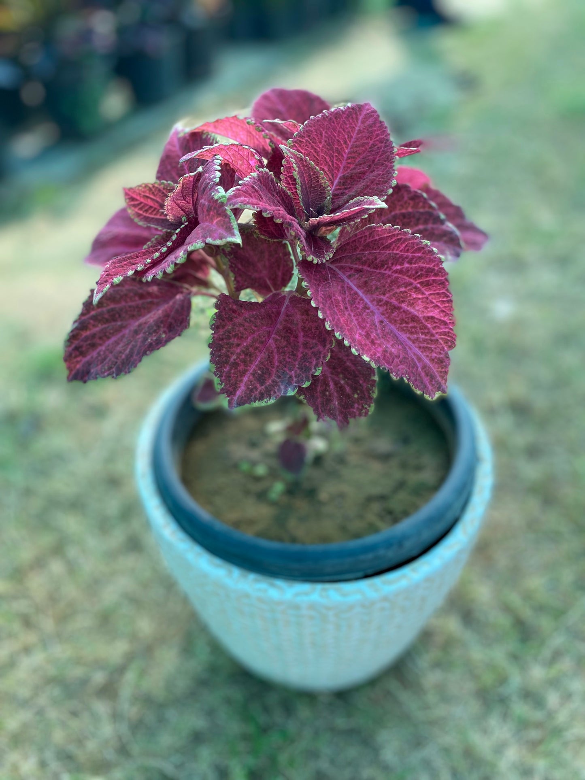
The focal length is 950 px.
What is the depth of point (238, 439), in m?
0.842
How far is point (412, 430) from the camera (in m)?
0.830
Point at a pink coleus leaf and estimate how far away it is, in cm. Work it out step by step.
Pixel: (389, 304)
Opposite edges: (341, 243), (445, 390)
Span in the image = sqrt((445 - 341)**2 + (390 - 243)**2) = 180 px
Actual span ~ 11.1 cm
Depth = focal length * actual span / span in the image = 950 * 11.1 / 180 = 58.6 cm
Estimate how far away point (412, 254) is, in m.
0.585
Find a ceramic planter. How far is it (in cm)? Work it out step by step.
Pixel: (311, 610)
Opposite edges: (168, 563), (436, 607)
Span in the image = sqrt((436 - 168)**2 + (607 - 563)**2) = 272 px
Actual span ~ 21.0 cm
Depth = focal length * actual span / span in the image = 950 * 21.0 / 272 = 73.3 cm
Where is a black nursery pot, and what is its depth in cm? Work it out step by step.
Pixel: (331, 553)
Opposite edges: (163, 499), (465, 502)
Span in the image = sqrt((465 - 163)**2 + (502 - 499)**2) = 302 px
Actual span ~ 22.3 cm
Depth = focal length * actual span / span in the image = 950 * 22.3 / 302 = 70.1 cm
